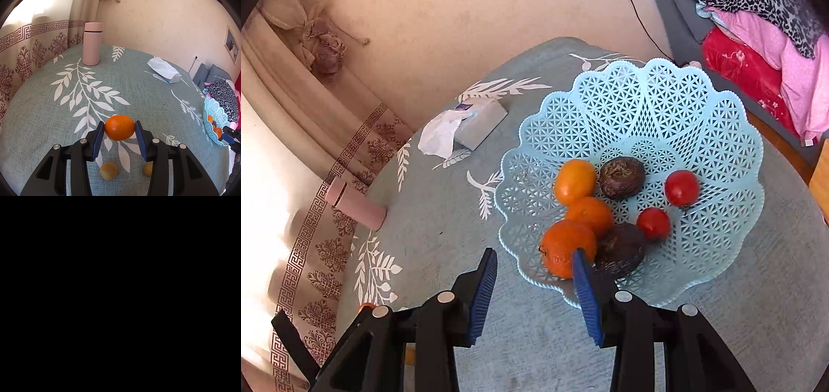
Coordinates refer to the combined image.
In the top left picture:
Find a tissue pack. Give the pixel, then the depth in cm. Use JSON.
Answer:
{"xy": [164, 70], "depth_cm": 32.3}

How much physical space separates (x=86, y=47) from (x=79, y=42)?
36.8 cm

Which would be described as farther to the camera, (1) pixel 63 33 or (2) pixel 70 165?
(1) pixel 63 33

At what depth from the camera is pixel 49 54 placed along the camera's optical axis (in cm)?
33.6

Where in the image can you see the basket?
(213, 108)

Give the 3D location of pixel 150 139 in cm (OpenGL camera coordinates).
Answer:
(2.9, -3.8, -7.7)

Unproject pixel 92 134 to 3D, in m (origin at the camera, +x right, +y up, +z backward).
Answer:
(-0.026, -0.035, -0.085)

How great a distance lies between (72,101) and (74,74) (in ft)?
0.340

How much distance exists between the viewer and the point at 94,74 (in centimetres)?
26.6

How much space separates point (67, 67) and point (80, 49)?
0.660 ft

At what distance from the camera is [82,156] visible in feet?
0.184

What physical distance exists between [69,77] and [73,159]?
0.236 meters

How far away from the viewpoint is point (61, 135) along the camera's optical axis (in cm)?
12.9

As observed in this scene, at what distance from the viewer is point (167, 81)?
351 millimetres

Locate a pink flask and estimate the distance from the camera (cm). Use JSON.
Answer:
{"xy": [92, 45], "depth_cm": 26.1}

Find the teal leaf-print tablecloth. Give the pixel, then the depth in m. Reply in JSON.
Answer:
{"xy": [135, 90], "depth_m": 0.258}

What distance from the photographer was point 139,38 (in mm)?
935

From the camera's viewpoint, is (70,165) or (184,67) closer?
(70,165)

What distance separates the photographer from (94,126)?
6.33 inches

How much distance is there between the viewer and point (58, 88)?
0.193 m

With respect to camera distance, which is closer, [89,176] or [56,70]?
[89,176]
